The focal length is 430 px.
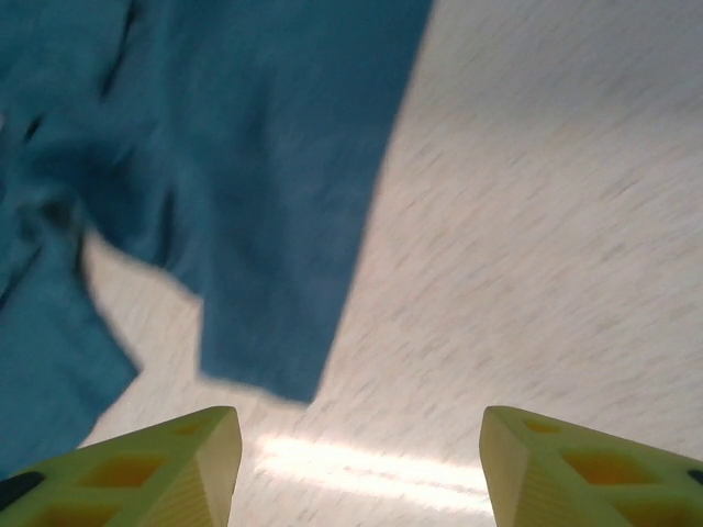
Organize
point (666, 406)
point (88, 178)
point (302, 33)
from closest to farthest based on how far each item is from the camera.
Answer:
point (666, 406)
point (302, 33)
point (88, 178)

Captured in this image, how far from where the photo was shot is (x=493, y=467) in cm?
8.5

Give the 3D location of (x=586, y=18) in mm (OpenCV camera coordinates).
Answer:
(118, -127, 216)

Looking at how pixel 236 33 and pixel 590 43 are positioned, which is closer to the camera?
pixel 590 43

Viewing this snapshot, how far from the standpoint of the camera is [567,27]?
21.9 cm

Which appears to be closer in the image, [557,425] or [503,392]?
[557,425]

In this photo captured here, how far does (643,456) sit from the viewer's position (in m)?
0.067

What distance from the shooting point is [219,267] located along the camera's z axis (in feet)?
0.923

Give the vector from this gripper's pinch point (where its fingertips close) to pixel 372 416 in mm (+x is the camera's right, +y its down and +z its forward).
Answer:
(10, 55, 164)

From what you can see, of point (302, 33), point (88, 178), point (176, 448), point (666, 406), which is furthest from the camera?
point (88, 178)

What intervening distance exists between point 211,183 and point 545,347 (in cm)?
22.4

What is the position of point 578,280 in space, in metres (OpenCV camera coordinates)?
(0.117, 0.007, 0.222)

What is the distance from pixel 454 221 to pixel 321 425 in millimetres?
148

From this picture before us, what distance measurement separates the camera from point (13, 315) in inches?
13.25

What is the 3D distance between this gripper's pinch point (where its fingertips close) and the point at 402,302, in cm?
15.9

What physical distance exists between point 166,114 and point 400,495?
0.939 feet

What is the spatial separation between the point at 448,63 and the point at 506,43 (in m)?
0.031

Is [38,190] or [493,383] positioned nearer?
[493,383]

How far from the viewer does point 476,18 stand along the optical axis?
0.759 ft

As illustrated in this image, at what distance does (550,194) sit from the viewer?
224mm

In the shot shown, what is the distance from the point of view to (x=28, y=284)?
33.1 cm

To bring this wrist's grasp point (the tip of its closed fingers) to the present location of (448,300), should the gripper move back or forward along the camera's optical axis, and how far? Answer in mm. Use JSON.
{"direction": "forward", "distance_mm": 149}

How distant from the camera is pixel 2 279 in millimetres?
336

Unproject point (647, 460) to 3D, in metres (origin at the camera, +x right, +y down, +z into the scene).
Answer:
(0.045, 0.030, 0.065)

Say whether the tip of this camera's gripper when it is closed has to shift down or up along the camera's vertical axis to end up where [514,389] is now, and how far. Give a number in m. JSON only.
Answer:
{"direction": "down", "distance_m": 0.032}

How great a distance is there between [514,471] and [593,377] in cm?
17.7

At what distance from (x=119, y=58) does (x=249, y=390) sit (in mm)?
247
